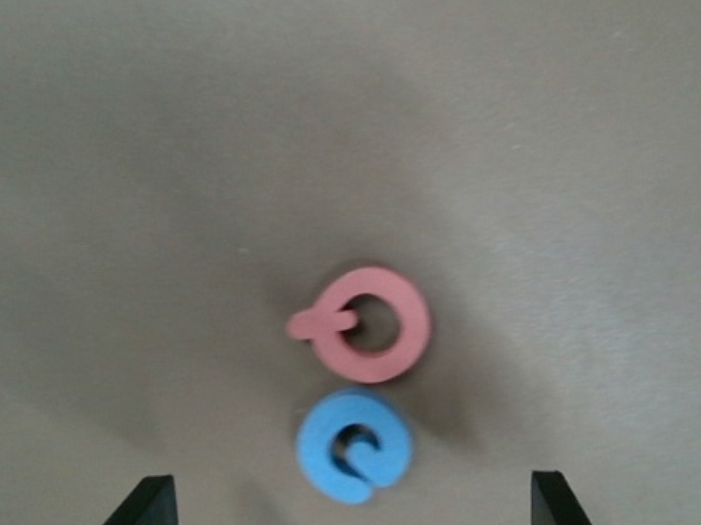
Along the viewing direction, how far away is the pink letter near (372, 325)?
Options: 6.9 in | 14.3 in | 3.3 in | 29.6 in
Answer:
6.9 in
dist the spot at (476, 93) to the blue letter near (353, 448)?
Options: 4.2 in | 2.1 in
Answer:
4.2 in
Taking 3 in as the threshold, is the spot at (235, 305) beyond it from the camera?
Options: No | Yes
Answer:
Yes
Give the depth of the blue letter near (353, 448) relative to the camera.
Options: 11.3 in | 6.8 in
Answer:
6.8 in
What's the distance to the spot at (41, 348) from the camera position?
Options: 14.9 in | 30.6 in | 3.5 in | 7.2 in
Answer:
7.2 in
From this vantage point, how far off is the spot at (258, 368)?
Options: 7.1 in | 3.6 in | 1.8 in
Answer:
7.1 in
